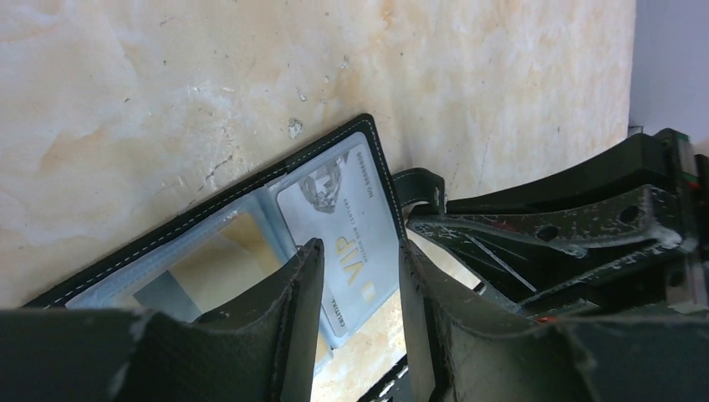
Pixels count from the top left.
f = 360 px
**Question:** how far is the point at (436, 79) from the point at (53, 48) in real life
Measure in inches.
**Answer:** 7.3in

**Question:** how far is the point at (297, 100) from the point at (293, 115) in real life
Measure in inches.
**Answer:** 0.3in

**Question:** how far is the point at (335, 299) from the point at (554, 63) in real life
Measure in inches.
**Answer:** 12.4in

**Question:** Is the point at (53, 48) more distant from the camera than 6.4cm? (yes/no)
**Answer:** yes

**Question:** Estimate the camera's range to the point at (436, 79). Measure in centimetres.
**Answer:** 22.5cm

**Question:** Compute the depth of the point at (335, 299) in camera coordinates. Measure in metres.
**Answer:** 0.177m

